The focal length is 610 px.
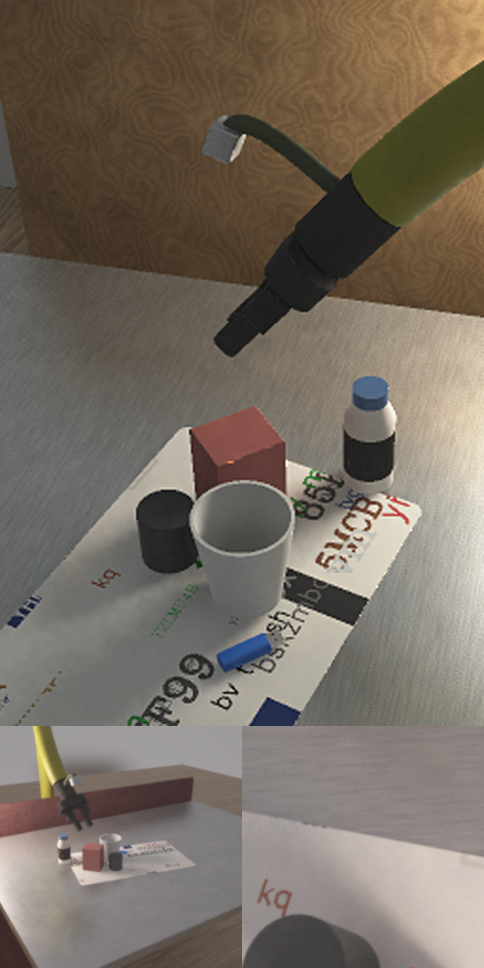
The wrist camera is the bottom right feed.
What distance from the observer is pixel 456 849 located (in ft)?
1.038

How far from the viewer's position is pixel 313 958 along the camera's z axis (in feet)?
0.887

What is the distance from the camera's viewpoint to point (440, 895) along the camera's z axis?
311 mm

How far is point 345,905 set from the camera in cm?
32.7

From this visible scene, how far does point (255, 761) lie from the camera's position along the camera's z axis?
37.4 cm

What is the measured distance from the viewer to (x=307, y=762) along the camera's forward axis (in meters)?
0.362
